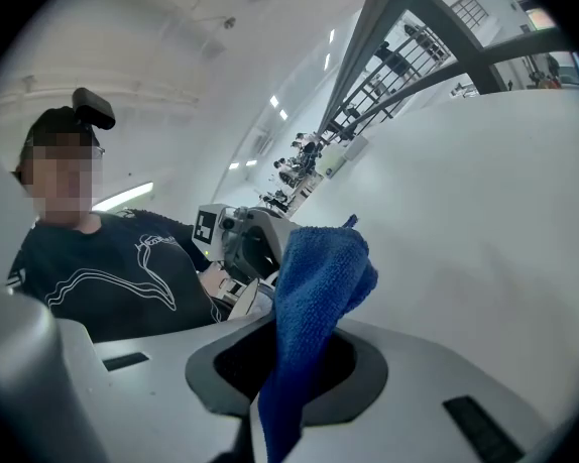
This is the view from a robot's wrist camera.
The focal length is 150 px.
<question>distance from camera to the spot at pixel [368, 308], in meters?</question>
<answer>Around 0.133 m</answer>
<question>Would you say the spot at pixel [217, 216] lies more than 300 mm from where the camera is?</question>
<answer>No</answer>
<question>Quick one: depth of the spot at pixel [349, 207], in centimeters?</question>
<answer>Around 31.2 cm</answer>
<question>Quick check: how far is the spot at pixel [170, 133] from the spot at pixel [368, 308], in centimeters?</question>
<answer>Around 381.6 cm</answer>
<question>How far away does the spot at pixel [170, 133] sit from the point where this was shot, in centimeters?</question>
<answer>Around 228.6 cm</answer>
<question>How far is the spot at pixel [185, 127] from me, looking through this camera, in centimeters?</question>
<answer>Around 240.0 cm</answer>
